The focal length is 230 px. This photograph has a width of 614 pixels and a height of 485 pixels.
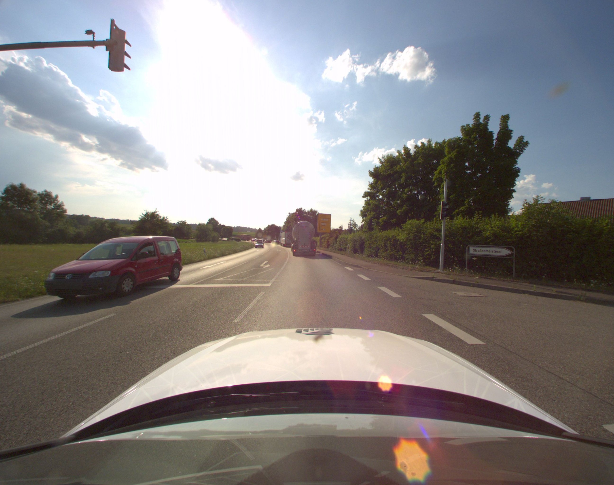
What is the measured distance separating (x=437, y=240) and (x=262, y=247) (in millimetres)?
43861

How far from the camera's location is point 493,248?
9.96m

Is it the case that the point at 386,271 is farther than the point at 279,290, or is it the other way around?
the point at 386,271

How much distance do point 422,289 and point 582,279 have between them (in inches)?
266

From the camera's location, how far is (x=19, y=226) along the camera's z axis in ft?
118

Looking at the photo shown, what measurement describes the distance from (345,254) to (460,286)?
1537 cm

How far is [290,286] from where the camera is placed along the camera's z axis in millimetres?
7978

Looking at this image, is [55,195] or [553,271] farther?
[55,195]

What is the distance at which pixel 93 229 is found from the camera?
156ft

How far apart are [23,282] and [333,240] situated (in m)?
31.1

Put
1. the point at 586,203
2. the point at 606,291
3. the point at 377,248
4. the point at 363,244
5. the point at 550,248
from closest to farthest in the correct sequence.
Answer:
the point at 606,291 < the point at 550,248 < the point at 377,248 < the point at 363,244 < the point at 586,203

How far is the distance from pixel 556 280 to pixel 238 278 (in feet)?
41.9

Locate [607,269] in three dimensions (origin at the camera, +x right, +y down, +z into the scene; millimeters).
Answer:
(10680, 1004, 8279)

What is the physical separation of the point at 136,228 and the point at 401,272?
7248 centimetres

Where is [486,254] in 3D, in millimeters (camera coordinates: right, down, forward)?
(7715, 572, 10115)

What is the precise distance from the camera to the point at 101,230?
48.0 meters

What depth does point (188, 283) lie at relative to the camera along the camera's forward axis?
8.92 meters

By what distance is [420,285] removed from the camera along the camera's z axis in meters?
8.28

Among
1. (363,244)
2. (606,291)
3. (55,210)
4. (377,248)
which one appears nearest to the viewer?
(606,291)

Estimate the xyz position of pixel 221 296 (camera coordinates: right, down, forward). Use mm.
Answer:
(-2577, 1577, 6600)

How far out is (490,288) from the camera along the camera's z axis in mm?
7929

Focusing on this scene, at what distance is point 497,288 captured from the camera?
25.6 ft

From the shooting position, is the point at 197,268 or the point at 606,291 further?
the point at 197,268
